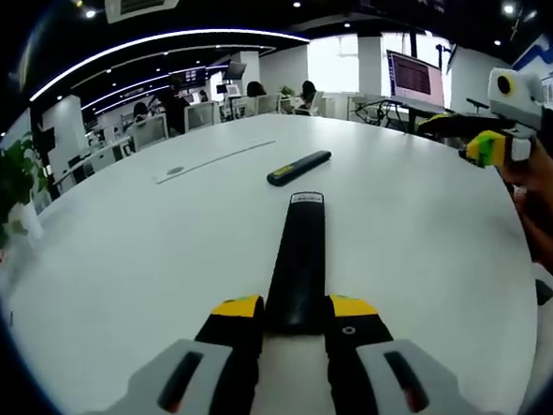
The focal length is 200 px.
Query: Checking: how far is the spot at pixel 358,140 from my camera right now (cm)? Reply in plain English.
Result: Close to 44.8 cm.
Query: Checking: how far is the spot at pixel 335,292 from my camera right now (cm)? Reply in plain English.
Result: Close to 12.4 cm.
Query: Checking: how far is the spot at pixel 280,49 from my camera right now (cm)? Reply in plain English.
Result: Close to 446.2 cm.
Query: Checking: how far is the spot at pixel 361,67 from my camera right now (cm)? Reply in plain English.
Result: Close to 338.7 cm.
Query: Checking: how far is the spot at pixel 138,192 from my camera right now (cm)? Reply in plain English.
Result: Close to 30.9 cm.
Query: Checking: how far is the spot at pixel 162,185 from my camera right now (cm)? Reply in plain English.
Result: Close to 31.5 cm.
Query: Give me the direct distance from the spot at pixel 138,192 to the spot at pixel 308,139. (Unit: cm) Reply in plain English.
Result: Estimated: 41.1 cm.
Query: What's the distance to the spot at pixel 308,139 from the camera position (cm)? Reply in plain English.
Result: Estimated at 47.6 cm.
